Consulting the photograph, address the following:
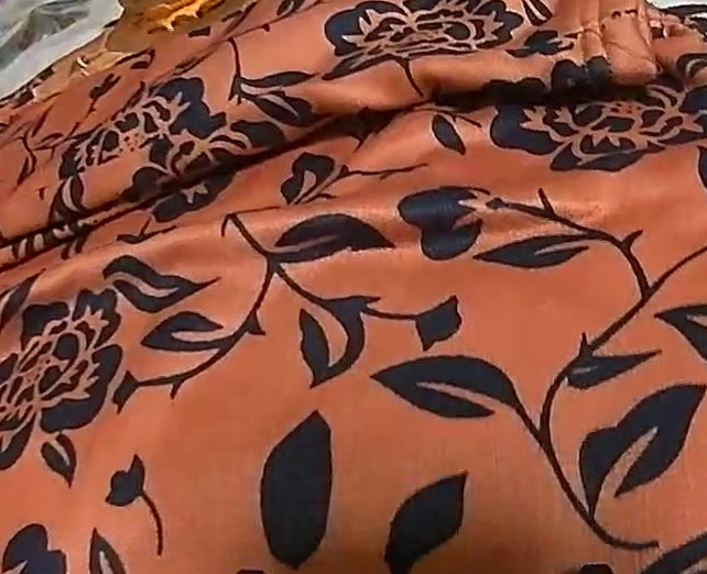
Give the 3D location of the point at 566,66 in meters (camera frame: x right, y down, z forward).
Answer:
(0.064, -0.070, 0.194)

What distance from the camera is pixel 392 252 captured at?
0.577 feet

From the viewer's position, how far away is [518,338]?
5.67 inches

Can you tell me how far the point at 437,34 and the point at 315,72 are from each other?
1.91 inches

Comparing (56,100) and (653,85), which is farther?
(56,100)

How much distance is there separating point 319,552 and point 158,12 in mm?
398

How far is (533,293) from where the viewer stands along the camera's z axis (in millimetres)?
151

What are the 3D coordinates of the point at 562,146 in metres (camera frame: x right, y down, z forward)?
(0.061, -0.043, 0.191)

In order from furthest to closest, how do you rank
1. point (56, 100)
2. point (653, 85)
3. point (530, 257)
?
point (56, 100)
point (653, 85)
point (530, 257)

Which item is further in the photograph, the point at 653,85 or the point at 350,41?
the point at 350,41

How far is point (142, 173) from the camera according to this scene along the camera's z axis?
9.77 inches

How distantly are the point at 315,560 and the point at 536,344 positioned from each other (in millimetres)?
65

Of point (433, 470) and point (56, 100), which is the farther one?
point (56, 100)

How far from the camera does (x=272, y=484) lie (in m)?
0.141

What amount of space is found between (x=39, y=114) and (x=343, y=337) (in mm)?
296

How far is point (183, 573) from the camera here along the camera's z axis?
5.36 inches

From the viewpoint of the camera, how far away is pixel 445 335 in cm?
15.2

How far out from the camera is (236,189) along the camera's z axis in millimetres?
238

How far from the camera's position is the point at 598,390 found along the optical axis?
12.8 cm

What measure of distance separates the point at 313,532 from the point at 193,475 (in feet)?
0.120

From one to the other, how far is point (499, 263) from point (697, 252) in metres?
0.048

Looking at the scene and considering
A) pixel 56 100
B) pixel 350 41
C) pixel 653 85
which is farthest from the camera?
pixel 56 100

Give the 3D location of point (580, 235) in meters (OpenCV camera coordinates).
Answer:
(0.055, -0.014, 0.158)
